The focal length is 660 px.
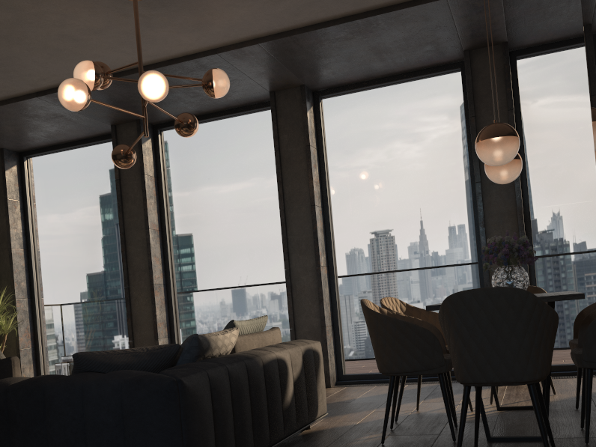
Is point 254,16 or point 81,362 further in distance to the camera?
point 254,16

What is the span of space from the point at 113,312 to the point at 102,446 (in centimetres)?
509

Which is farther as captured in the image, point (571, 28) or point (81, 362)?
point (571, 28)

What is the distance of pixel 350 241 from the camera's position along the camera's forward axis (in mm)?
6742

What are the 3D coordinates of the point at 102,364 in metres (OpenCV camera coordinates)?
(-0.92, 0.66, 3.03)

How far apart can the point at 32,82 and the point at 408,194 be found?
3.66 metres

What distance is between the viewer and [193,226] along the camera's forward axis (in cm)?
737

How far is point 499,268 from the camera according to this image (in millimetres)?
4013

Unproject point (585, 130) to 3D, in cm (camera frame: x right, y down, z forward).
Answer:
(257, -82, 610)

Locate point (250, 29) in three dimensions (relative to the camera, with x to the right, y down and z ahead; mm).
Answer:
(-381, -1532, 5480)

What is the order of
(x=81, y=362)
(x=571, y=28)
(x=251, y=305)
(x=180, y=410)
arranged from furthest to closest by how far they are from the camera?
1. (x=251, y=305)
2. (x=571, y=28)
3. (x=81, y=362)
4. (x=180, y=410)

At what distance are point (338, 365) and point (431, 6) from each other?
134 inches

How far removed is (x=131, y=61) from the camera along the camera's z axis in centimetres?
590

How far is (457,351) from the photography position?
3059mm

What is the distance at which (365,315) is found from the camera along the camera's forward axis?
379cm

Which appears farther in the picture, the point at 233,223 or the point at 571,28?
the point at 233,223

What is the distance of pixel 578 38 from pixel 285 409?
4.47 m

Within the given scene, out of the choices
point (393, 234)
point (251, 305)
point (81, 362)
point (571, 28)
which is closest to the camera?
point (81, 362)

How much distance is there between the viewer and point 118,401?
8.97 feet

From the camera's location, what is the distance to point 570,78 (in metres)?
6.19

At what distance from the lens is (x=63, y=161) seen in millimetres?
8043

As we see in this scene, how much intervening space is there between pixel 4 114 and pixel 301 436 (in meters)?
4.72

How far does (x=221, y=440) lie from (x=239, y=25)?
11.6 feet
